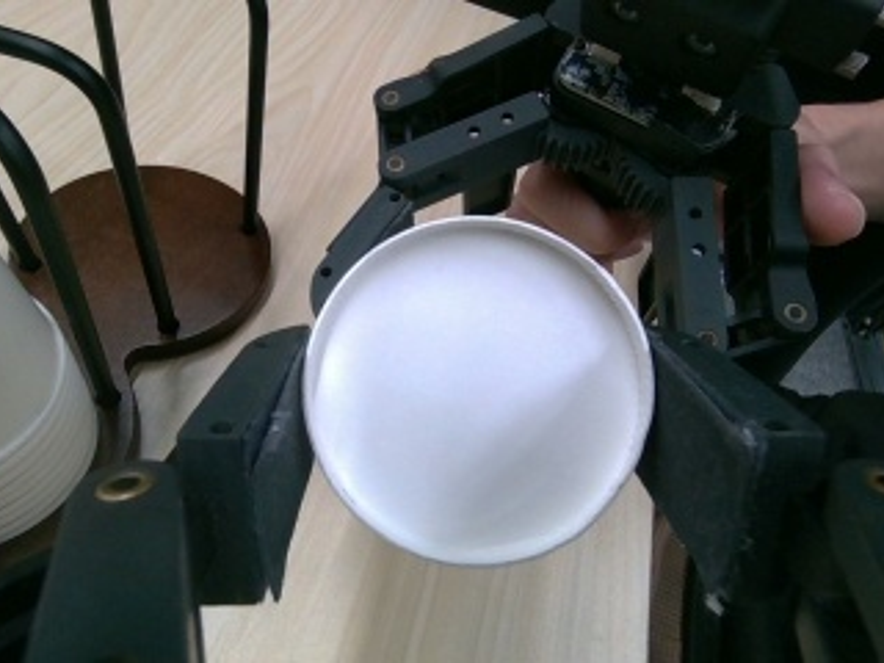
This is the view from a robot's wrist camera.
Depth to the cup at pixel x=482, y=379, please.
About 0.089 m

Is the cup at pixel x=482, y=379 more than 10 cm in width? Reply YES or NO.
NO

